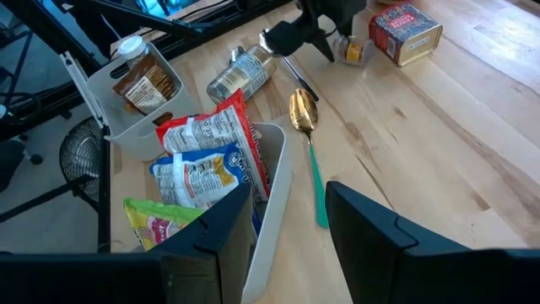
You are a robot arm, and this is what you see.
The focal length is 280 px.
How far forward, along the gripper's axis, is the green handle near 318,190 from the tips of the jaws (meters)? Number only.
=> 0.212
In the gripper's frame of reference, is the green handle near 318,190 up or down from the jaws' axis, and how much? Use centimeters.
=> 11.4 down
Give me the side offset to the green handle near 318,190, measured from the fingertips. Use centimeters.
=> 5.2 right
